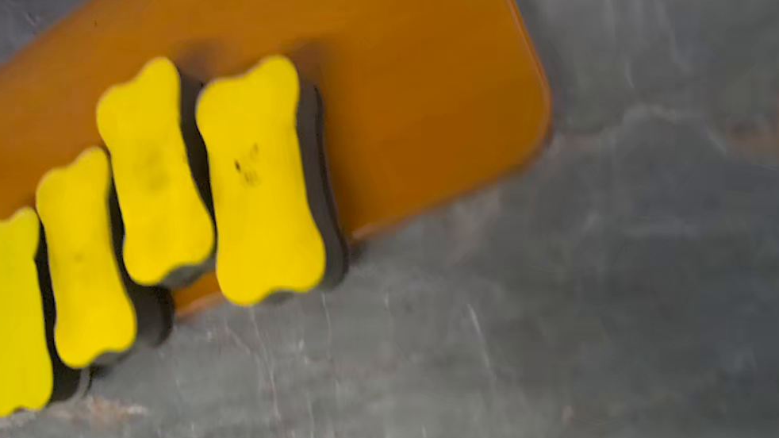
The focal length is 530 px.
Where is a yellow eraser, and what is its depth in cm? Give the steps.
Location: (158, 163)
Endpoints: (138, 74), (177, 277)
Apparent size = √((177 - 138)² + (277 - 74)²) = 207 px
Physical size ≈ 7.0 cm
Depth = focal length · physical size / apparent size = 530 · 7.0 / 207 = 17.9 cm
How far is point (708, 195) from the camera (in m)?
0.146
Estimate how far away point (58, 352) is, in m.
0.198
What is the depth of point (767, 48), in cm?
14.4
